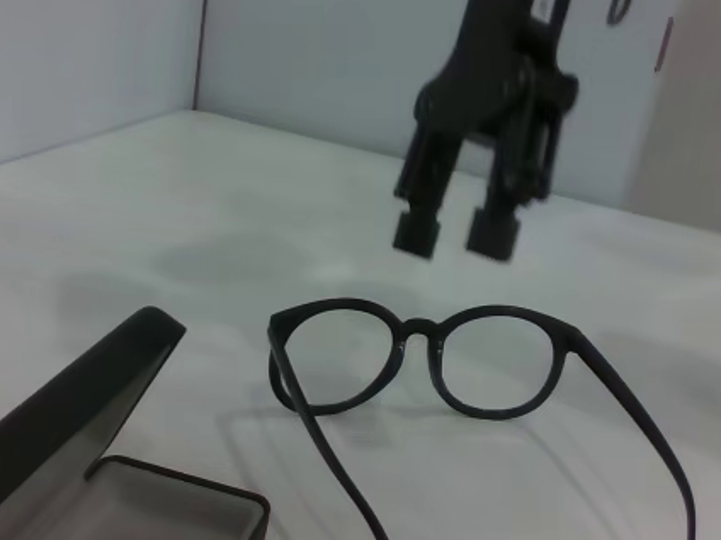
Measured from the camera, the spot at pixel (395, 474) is four hundred thirty-one millimetres away.
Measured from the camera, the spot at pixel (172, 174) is seven hundred sixty-five millimetres away.
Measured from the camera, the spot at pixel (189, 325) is five hundred thirty millimetres away.
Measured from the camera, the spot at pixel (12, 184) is six hundred eighty millimetres away.
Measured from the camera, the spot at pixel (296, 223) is seven hundred ten millimetres away.
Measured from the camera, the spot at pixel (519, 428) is four hundred eighty-seven millimetres away.
